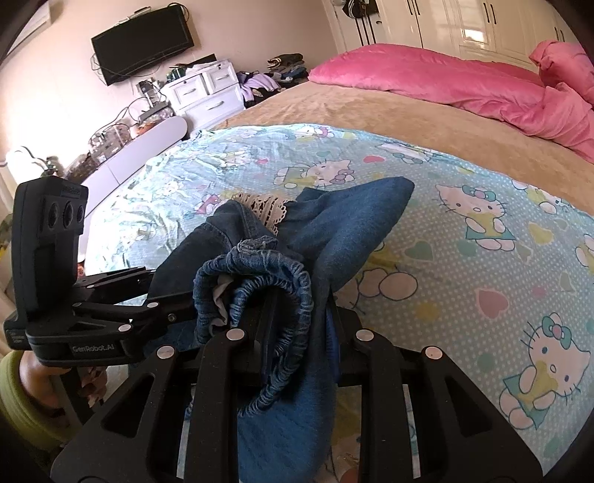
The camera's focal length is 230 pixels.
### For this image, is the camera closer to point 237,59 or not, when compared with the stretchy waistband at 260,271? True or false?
false

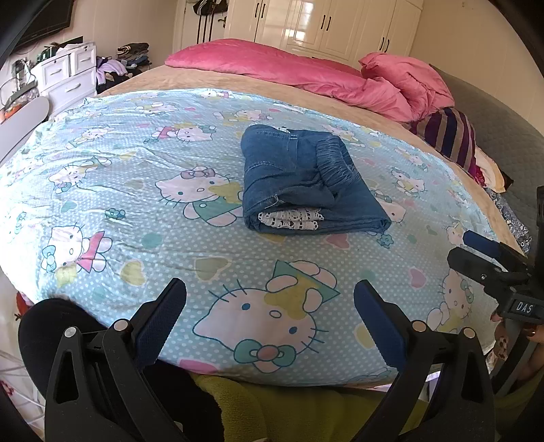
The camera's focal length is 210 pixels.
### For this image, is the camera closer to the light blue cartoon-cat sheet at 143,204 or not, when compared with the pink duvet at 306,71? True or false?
true

